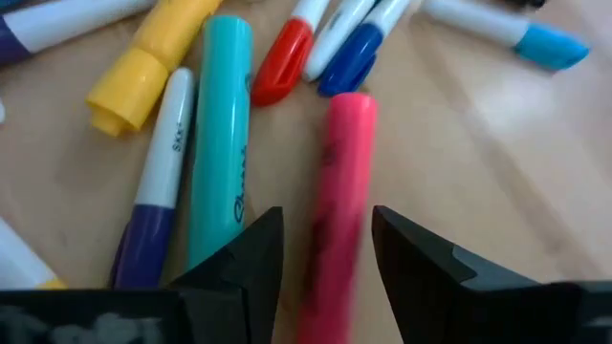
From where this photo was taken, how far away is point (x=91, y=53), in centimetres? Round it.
11
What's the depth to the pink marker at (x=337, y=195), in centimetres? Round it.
10
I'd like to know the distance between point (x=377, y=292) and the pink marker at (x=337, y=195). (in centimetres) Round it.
4
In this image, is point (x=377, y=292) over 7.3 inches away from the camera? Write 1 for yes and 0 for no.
0
